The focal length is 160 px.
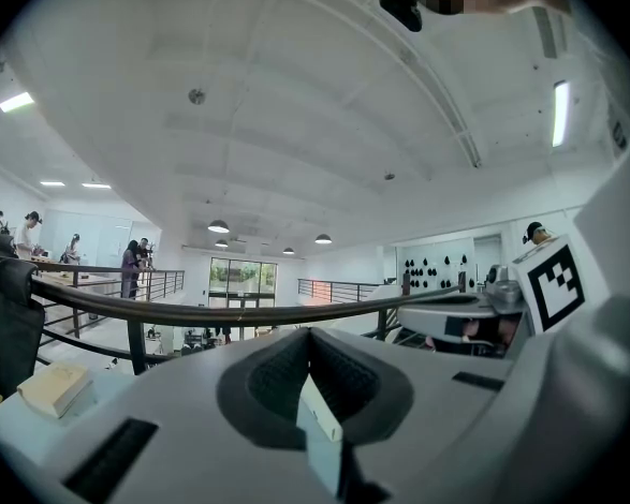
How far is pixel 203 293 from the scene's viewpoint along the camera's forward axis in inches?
230.42

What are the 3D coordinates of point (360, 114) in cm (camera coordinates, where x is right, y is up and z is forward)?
(75.1, 218.3, 206.1)

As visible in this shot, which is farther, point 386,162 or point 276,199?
point 276,199

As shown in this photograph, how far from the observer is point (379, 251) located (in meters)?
4.77

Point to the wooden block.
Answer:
[56, 386]

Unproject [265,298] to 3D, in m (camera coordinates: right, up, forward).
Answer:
(-2.210, -2.127, 6.954)

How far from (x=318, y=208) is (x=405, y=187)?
2717 millimetres

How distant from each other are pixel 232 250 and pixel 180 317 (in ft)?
22.02

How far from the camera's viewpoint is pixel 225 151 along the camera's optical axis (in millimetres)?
2797

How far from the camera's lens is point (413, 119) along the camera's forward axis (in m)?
1.97

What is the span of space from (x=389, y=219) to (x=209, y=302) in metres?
7.48

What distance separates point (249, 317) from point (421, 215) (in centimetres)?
433.8

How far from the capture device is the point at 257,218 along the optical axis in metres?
5.72

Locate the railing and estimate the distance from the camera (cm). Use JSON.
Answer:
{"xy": [230, 313], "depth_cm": 58.1}

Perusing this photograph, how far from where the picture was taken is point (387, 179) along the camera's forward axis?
2.55 m

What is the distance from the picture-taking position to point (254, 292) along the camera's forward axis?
22.218 ft

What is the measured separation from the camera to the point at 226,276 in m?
6.38

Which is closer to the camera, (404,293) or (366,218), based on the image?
(404,293)
